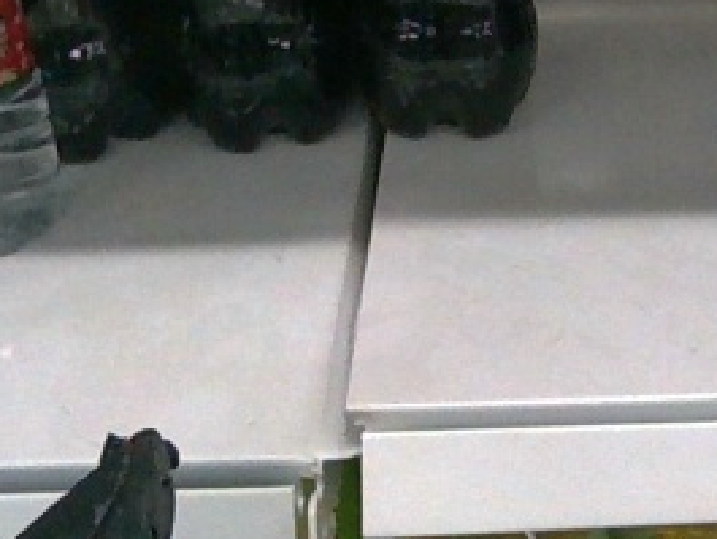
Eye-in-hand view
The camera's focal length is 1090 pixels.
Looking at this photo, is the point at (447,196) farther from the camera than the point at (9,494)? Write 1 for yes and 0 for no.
1

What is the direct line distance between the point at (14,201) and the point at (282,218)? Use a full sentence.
The distance of the point at (14,201) from the point at (282,218) is about 9.6 cm.

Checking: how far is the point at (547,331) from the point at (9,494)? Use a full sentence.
The point at (547,331) and the point at (9,494) are 16.1 cm apart.

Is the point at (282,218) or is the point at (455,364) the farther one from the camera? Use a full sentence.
When the point at (282,218) and the point at (455,364) are compared by camera distance, the farther is the point at (282,218).

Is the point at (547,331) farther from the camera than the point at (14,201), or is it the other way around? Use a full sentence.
In this photo, of the point at (547,331) and the point at (14,201), the more distant one is the point at (14,201).

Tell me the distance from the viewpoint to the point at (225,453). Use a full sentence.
Measured from the camera, the point at (225,453) is 31.7 cm away.

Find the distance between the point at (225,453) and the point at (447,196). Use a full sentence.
The vector from the point at (225,453) to the point at (447,196) has a length of 14.1 cm.

